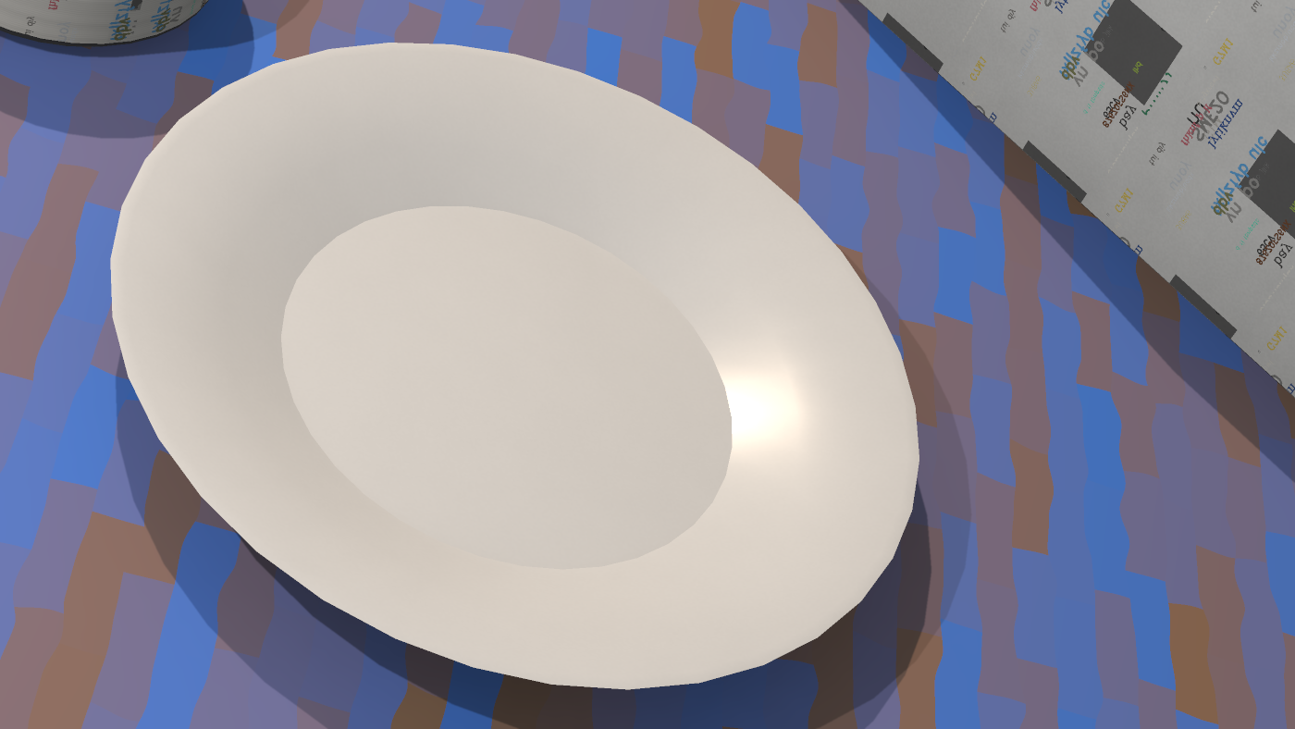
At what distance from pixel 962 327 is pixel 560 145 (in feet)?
0.381

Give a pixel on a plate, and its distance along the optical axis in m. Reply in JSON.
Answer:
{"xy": [514, 365], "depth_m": 0.622}

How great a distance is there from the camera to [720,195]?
0.669 m

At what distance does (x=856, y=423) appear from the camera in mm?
632

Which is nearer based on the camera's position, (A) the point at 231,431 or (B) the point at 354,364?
(A) the point at 231,431

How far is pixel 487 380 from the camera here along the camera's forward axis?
0.616 meters

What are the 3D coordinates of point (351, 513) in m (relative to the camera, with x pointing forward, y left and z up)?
(0.571, 0.063, -0.032)

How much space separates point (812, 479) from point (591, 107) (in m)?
0.118

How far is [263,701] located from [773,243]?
19.2 cm

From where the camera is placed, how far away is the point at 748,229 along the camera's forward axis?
2.183 ft

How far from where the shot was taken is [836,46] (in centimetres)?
75.3

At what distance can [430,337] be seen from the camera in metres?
0.619

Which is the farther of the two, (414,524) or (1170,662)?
(1170,662)

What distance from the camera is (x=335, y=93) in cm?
64.4

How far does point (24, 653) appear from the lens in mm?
529

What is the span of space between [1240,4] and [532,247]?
0.195m

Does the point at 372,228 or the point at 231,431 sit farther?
the point at 372,228

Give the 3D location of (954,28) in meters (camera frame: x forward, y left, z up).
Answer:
(0.750, -0.087, 0.095)
